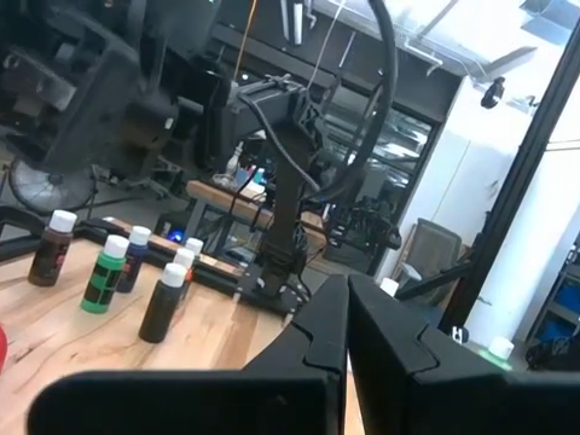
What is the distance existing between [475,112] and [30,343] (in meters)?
5.026

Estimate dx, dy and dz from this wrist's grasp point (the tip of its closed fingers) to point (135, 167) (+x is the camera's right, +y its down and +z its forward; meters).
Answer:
(-0.127, -0.056, 0.180)

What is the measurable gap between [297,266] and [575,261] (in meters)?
4.720

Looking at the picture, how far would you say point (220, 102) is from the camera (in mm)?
301

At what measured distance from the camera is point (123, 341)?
19.26 inches

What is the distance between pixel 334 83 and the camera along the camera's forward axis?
4644mm

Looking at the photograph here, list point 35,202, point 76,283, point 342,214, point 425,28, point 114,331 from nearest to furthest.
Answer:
point 114,331, point 76,283, point 342,214, point 35,202, point 425,28

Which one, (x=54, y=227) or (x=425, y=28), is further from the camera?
(x=425, y=28)

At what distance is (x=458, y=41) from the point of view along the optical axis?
4.208 metres

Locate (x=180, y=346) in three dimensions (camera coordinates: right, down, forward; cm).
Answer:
(-14.4, 17.1, 52.7)

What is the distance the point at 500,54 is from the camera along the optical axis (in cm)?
404.5

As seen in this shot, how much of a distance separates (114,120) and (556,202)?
174.53 inches

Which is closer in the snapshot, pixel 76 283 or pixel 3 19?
pixel 3 19

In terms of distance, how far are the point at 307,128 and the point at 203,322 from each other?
0.335m

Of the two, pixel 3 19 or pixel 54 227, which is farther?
pixel 54 227

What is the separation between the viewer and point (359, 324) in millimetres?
88

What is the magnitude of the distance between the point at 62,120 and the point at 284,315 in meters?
0.658

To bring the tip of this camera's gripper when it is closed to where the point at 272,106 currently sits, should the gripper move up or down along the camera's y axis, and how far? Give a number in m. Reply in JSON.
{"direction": "up", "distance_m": 0.147}

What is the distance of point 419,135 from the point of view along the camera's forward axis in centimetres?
465.3

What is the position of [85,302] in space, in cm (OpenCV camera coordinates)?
(-26.4, 11.0, 52.3)

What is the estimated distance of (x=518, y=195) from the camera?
71.7 cm

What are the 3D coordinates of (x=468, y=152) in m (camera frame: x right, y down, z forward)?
(2.145, -0.779, 4.565)

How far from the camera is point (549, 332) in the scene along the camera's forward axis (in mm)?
4247

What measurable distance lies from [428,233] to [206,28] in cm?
334.1

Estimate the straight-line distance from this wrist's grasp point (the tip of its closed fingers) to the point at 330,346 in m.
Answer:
0.045

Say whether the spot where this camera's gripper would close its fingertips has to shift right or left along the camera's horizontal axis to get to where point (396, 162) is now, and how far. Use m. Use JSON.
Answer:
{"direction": "right", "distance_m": 1.290}

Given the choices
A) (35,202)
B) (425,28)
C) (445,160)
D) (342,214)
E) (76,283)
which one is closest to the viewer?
(76,283)
